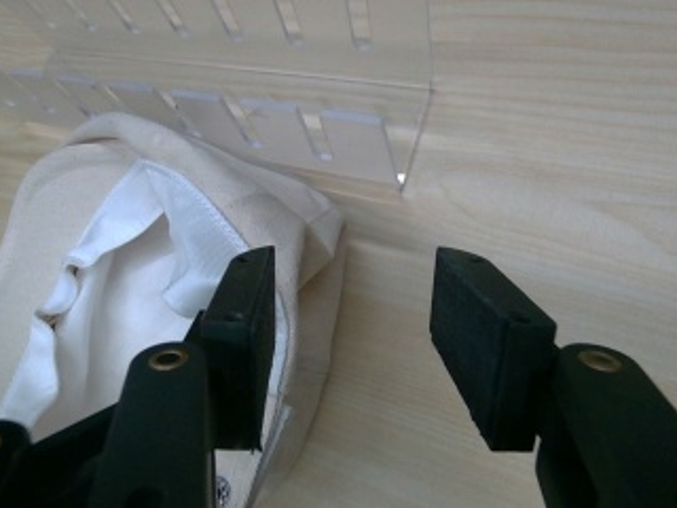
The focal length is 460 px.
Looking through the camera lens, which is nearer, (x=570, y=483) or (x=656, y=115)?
(x=570, y=483)

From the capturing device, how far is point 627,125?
220 millimetres

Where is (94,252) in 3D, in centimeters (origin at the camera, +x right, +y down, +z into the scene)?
(-13.2, -0.1, 24.0)

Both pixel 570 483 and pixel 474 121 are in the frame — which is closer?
pixel 570 483

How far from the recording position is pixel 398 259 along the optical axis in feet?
0.75

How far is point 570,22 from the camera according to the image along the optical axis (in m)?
0.24

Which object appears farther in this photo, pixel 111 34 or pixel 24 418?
pixel 111 34

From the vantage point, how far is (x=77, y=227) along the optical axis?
0.25 m

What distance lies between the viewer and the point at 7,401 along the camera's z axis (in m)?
0.21

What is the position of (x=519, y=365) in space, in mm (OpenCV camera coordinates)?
(28, 17, 73)

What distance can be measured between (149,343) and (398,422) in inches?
5.48

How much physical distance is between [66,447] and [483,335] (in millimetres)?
65

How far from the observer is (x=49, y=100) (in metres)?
0.27

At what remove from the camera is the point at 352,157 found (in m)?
0.22

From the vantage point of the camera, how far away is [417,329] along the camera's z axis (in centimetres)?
21.7

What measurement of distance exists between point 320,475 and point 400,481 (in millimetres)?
36

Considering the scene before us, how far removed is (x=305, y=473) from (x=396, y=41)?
213mm

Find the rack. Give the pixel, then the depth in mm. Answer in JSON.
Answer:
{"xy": [290, 117], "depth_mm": 199}
